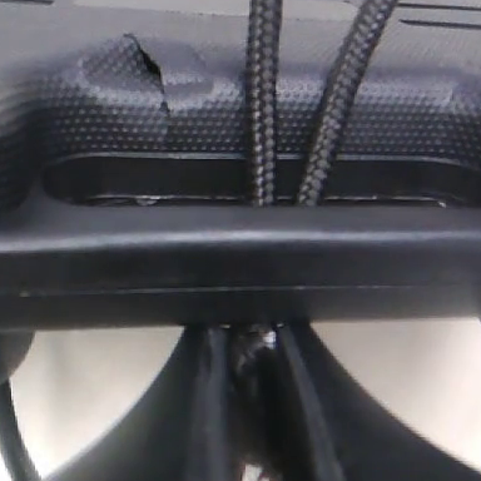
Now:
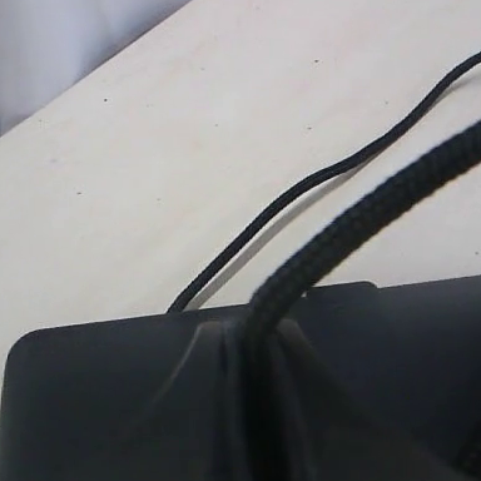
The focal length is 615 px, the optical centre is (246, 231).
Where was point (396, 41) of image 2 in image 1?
out of view
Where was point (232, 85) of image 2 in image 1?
out of view
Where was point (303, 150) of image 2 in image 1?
out of view
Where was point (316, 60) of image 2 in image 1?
out of view
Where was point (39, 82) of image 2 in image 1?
out of view
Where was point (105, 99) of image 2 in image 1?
out of view
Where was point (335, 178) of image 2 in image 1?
out of view
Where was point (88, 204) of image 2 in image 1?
out of view
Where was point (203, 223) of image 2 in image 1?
out of view
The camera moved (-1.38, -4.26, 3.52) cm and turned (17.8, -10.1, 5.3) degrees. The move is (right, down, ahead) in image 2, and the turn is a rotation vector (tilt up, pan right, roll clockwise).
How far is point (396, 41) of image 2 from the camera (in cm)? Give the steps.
Same point in image 1: out of view, so can't triangulate
Estimated depth ≈ 44.8 cm
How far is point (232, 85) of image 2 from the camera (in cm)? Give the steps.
Same point in image 1: out of view, so can't triangulate
Estimated depth ≈ 43.0 cm
